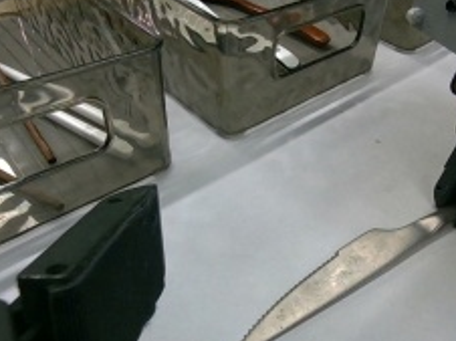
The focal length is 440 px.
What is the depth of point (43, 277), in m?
0.06
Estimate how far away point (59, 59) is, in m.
0.33
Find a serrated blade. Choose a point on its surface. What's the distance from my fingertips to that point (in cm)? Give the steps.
Where the fingertips would meet: pixel (329, 206), depth ~ 11.4 cm
Serrated blade: pixel (380, 249), depth ~ 22.2 cm
Forward = object depth - fingertip depth = 22.2 - 11.4 = 10.8 cm
Right of the fingertips ~ 3.5 cm
Down from the fingertips ~ 2.9 cm
Total distance = sqrt(forward**2 + right**2 + down**2) = sqrt(10.8**2 + 3.5**2 + 2.9**2) = 11.7 cm
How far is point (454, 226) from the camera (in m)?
0.24
